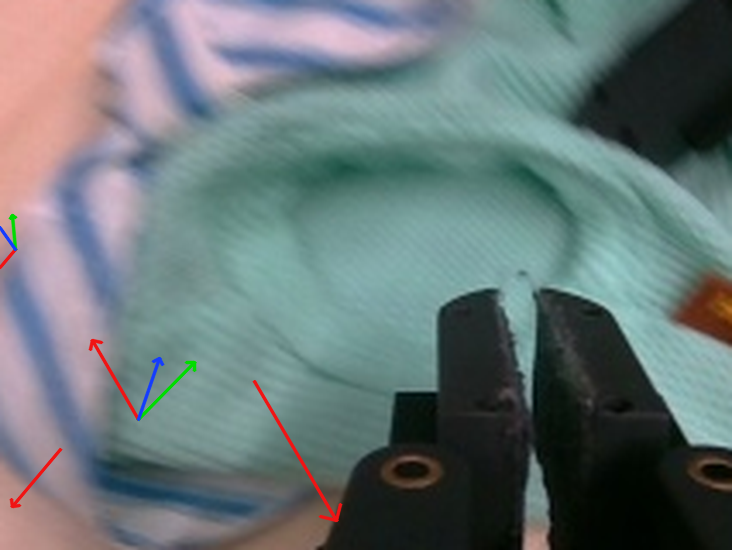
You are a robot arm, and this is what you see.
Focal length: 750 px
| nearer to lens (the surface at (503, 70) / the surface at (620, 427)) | the surface at (620, 427) |
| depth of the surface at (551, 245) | 138 mm |
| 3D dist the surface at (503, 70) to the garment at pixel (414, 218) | 37 mm |
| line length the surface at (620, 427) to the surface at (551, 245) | 71 mm |
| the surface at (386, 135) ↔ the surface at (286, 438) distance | 51 mm |
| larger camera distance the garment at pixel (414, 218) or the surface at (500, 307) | the garment at pixel (414, 218) |
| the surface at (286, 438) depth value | 114 mm |
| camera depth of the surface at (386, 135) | 123 mm |
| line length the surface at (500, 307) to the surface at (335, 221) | 46 mm |
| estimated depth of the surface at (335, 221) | 136 mm |
